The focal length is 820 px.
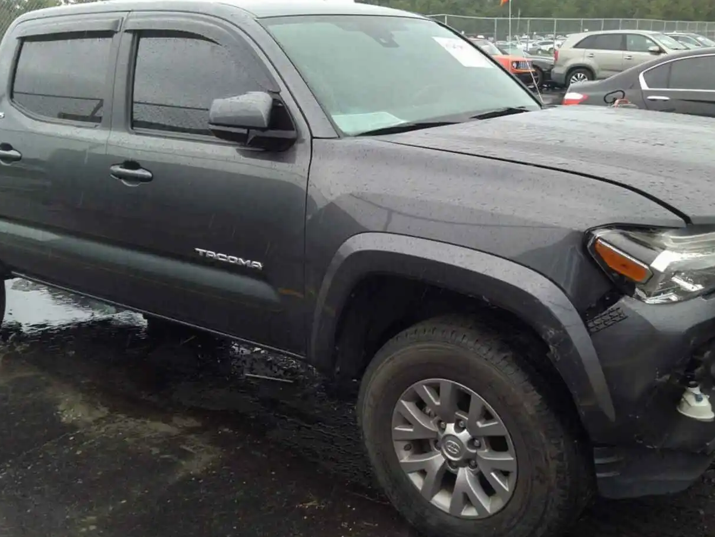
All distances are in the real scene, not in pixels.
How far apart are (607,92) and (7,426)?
834 centimetres

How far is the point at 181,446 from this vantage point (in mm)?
3755

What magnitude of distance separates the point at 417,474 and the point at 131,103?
2.15m

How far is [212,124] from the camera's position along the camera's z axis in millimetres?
3148

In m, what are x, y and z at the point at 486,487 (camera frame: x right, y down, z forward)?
(0.45, 0.76, 2.82)

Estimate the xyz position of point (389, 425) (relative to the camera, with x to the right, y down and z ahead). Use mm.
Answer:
(115, 568, 2956)

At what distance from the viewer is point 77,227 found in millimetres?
4016

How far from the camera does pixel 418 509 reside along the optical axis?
294 centimetres

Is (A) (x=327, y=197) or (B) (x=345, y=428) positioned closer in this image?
(A) (x=327, y=197)

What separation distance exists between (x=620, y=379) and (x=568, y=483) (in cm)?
41

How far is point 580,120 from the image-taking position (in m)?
3.48

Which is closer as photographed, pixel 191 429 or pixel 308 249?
pixel 308 249

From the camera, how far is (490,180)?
2.67 metres

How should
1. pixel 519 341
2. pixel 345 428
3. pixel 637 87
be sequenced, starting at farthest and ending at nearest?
pixel 637 87, pixel 345 428, pixel 519 341

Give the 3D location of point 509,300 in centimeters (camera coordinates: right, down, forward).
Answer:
(47, 10, 252)

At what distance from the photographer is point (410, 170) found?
2843 mm

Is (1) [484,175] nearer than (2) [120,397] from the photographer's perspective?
Yes

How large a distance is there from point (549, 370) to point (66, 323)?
3799mm

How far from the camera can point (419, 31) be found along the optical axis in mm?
4077

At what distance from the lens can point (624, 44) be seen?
20913 millimetres

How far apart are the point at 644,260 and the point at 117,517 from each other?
2.21m

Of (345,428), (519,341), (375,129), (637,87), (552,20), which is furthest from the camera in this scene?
(552,20)

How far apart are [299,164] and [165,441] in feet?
5.07
